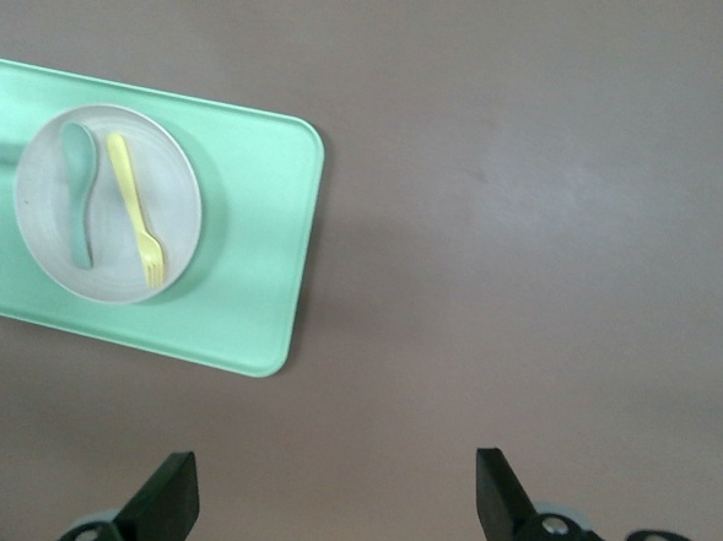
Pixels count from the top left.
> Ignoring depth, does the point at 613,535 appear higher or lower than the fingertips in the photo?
lower
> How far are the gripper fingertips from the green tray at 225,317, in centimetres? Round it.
36cm
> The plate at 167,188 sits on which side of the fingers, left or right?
left
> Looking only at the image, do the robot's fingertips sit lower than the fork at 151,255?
yes
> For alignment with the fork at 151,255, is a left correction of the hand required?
yes
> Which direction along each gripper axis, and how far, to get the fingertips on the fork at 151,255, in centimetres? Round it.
left 21cm, up 5cm, forward 33cm
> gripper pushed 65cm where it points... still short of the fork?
no
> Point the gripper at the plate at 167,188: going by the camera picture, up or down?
up
